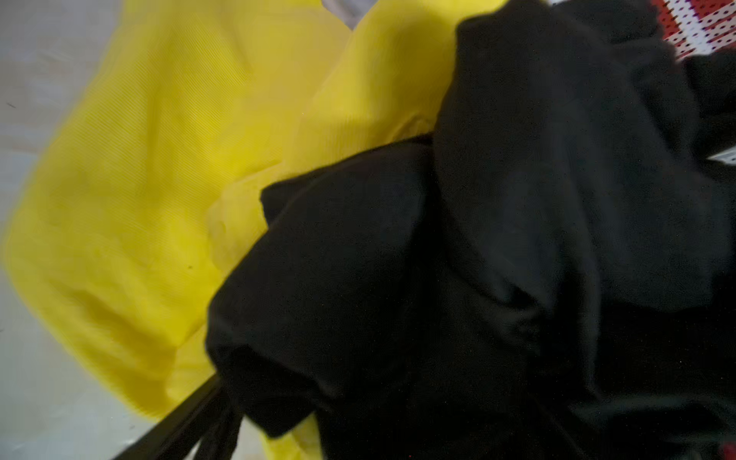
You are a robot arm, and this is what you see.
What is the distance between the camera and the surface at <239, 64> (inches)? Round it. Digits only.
6

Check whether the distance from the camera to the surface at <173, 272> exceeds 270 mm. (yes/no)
no

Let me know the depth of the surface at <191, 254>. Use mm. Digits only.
143

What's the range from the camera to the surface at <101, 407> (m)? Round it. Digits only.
0.12

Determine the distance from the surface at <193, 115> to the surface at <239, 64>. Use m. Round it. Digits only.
0.04

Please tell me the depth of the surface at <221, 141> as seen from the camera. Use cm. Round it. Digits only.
15

